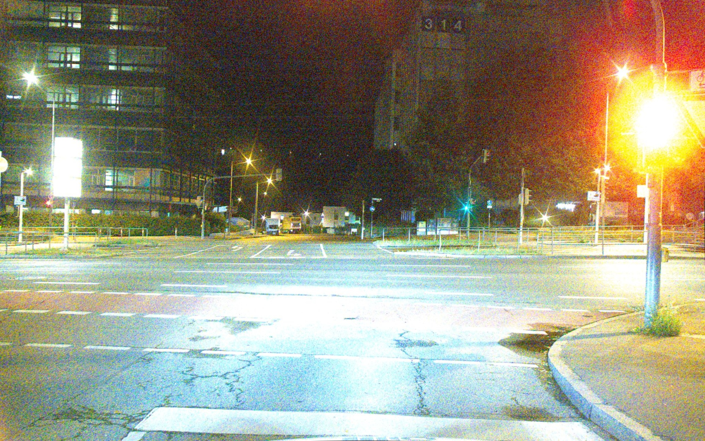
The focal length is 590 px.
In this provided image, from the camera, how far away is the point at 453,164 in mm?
51579

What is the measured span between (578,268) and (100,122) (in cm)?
5244

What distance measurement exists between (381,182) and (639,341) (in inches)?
1988

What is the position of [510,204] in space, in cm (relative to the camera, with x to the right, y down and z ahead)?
(1608, -125, 6248)

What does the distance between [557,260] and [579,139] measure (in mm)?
32161

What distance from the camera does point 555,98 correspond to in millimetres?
53206

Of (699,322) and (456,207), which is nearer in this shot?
(699,322)

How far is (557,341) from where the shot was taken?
806cm

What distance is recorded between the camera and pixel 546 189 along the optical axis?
52541 mm

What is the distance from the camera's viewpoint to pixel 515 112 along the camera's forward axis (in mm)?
53009

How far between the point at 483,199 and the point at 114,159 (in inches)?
1402

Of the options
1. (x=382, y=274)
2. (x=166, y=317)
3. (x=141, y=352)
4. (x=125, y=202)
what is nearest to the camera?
(x=141, y=352)

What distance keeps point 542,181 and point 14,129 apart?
5079 cm

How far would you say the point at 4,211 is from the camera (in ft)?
213

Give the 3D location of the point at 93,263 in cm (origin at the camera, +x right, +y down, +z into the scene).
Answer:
(-924, 154, 2071)

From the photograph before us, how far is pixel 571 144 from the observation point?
50.6 meters

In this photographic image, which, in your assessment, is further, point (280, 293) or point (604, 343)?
point (280, 293)

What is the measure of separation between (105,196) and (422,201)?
31.5 m

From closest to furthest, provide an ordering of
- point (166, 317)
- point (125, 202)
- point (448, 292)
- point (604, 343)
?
point (604, 343)
point (166, 317)
point (448, 292)
point (125, 202)

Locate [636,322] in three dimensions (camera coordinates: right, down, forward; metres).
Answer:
(4.42, 1.60, 9.44)

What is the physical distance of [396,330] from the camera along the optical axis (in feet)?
27.9

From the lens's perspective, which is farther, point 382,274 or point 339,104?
point 339,104

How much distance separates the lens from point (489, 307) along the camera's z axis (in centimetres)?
1126
